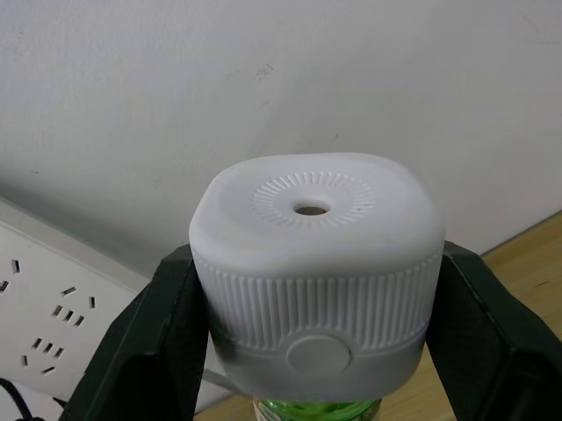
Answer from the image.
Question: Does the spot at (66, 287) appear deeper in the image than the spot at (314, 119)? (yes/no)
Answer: no

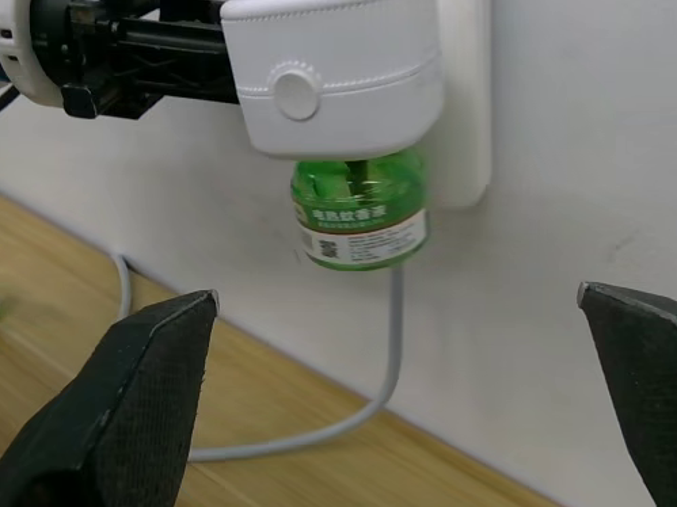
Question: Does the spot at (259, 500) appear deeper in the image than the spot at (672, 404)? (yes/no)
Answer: yes

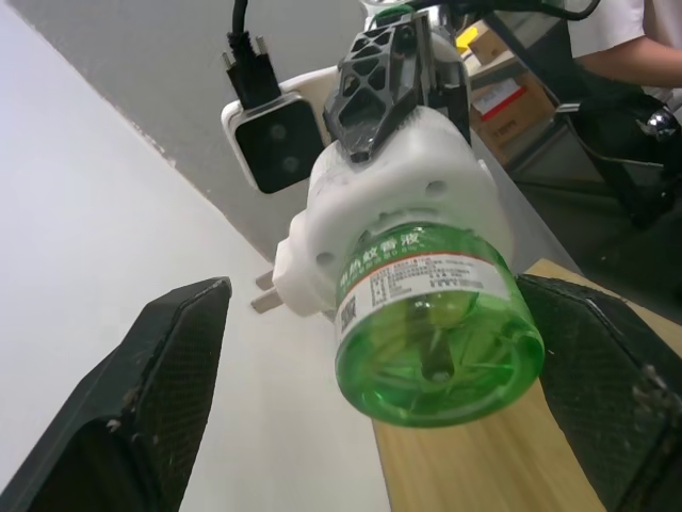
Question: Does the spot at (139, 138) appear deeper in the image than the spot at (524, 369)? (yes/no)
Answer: yes

